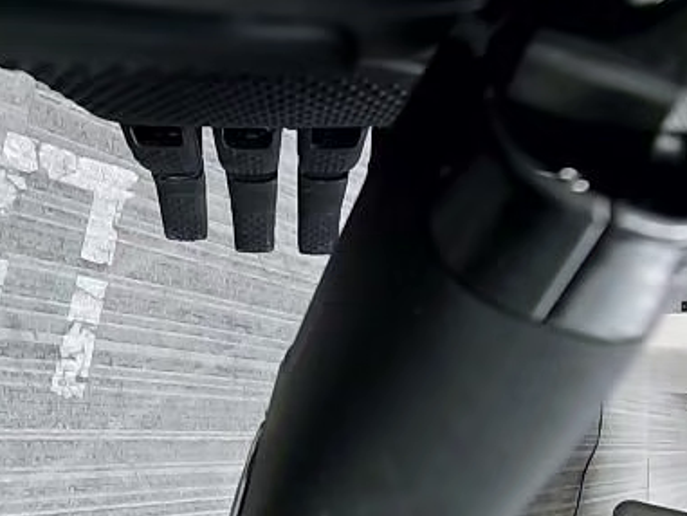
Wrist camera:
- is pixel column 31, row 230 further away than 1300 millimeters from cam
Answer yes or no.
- no
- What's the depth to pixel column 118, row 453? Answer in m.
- around 0.66 meters
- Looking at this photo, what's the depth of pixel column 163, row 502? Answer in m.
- around 0.70 meters
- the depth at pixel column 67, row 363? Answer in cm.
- around 62 centimeters
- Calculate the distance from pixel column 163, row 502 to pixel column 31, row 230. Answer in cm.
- around 40 centimeters
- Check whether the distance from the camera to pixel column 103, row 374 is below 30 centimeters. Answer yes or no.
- no
